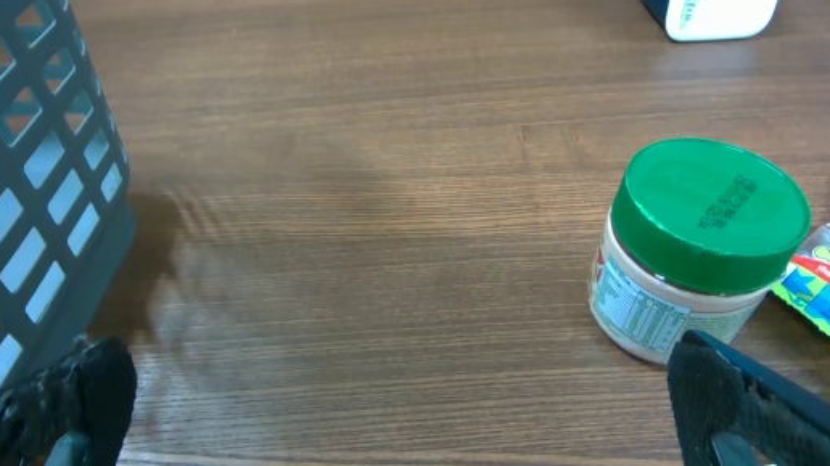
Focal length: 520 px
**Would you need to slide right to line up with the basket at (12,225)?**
Nope

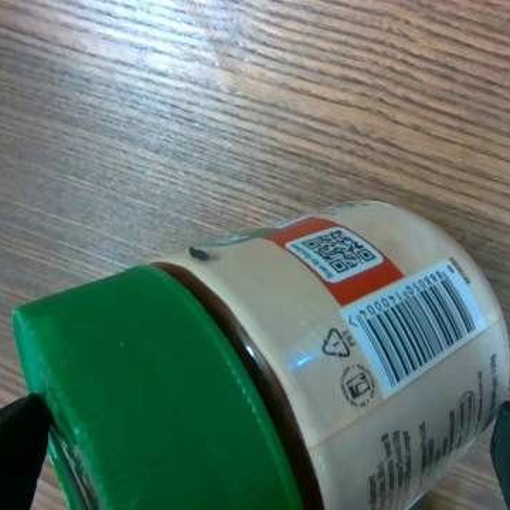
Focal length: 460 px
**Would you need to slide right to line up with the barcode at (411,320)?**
Yep

